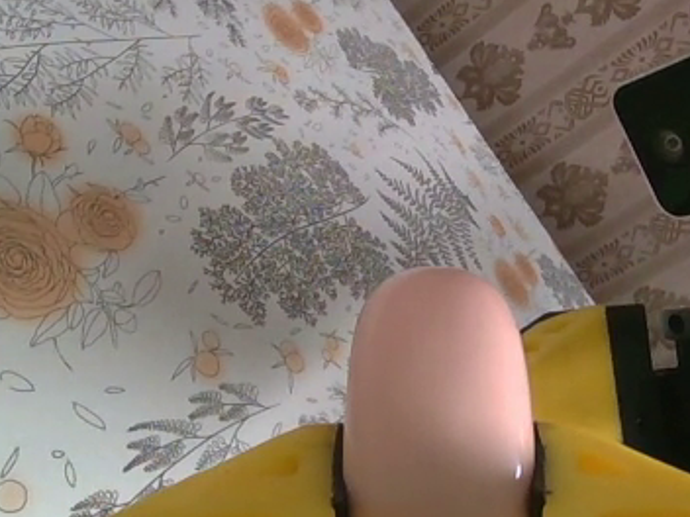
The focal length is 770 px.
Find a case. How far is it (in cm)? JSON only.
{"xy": [440, 384], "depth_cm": 7.5}
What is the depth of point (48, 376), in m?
0.24
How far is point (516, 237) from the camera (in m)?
0.61
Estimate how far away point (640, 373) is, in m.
0.21
